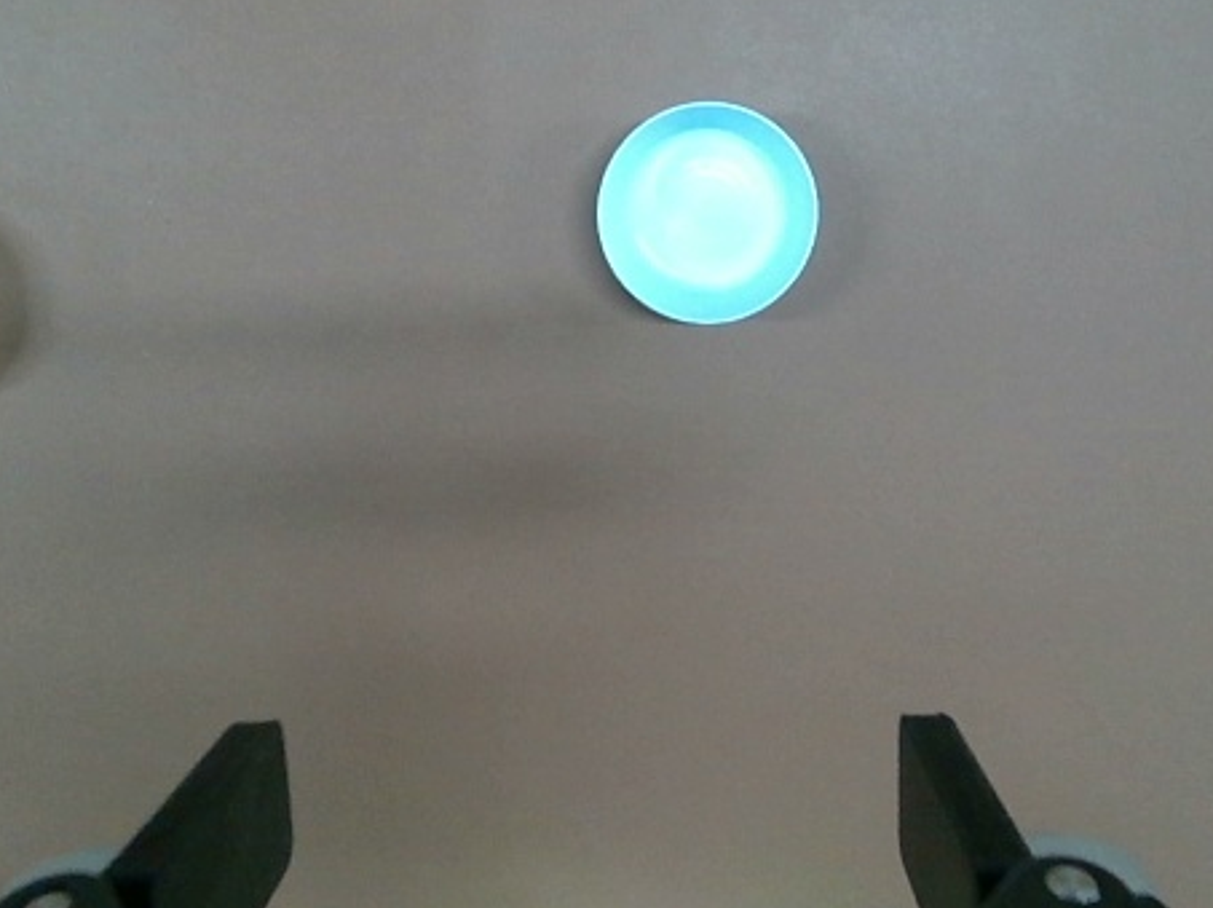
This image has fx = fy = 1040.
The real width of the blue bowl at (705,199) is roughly 0.122 metres.
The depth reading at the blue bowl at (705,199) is 0.595 metres.
